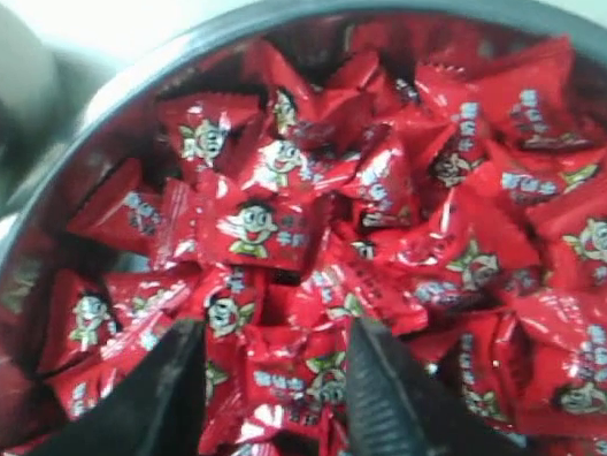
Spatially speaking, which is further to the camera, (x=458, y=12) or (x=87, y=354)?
(x=87, y=354)

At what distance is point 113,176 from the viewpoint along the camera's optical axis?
170 millimetres

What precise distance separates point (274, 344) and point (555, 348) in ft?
0.239

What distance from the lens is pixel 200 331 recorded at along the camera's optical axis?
0.108 meters

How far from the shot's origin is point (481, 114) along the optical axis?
0.530 ft

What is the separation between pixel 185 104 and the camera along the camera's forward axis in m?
0.164

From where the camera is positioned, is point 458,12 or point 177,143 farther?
point 177,143

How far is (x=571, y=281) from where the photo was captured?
156mm

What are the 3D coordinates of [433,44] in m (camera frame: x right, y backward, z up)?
(0.036, -0.159, 0.051)

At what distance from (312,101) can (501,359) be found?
0.284 feet

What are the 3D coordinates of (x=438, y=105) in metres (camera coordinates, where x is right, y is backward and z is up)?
(0.039, -0.167, 0.036)

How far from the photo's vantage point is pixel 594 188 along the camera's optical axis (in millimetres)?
159

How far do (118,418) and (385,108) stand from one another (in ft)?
0.384

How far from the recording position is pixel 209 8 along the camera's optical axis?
191 millimetres

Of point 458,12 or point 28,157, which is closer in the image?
point 458,12

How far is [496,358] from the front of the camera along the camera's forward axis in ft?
0.516

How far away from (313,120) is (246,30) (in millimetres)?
30

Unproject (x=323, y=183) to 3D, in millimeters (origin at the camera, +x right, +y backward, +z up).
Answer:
(6, -166, 13)

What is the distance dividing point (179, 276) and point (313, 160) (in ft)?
0.177

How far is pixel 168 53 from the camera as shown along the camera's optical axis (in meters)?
0.154

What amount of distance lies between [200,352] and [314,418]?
6.4 cm
